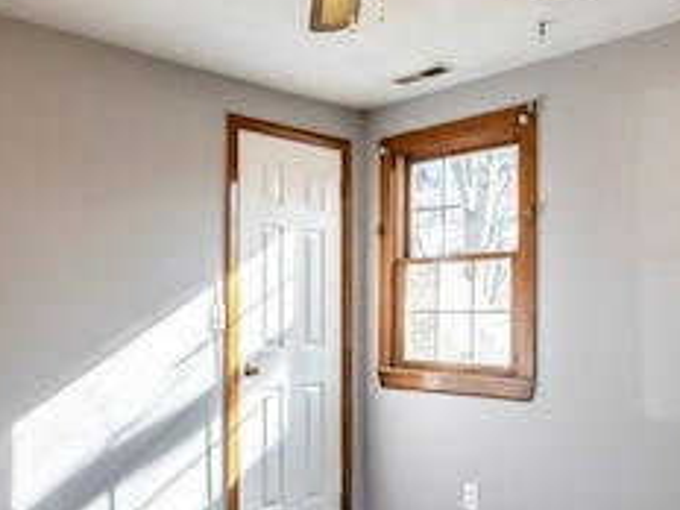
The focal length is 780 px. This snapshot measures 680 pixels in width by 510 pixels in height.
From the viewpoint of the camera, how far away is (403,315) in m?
4.11

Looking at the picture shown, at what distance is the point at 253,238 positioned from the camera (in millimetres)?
3845

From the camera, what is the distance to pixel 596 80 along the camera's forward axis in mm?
3224

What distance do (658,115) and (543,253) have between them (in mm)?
753

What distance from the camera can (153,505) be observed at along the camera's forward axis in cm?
342

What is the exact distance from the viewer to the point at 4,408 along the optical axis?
3.09 metres

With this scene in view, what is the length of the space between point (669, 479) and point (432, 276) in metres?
1.58

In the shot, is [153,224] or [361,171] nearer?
[153,224]

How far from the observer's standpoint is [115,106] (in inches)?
136

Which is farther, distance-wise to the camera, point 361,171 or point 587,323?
point 361,171

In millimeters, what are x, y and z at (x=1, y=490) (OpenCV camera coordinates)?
(-1258, 910, 3055)

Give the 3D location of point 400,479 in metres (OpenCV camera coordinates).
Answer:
(0.33, 1.19, 4.00)

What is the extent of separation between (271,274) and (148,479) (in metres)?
1.12

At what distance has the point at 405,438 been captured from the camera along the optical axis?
13.1ft

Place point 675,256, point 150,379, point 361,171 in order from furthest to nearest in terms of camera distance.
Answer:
1. point 361,171
2. point 150,379
3. point 675,256

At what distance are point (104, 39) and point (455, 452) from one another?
2.41 m

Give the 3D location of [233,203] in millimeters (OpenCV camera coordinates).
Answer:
(-474, -222, 3765)

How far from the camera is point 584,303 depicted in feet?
10.5

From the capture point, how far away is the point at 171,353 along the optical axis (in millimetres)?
3531

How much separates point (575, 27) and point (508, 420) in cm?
172

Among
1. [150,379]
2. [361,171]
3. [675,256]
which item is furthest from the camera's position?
[361,171]

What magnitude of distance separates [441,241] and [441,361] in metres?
0.61
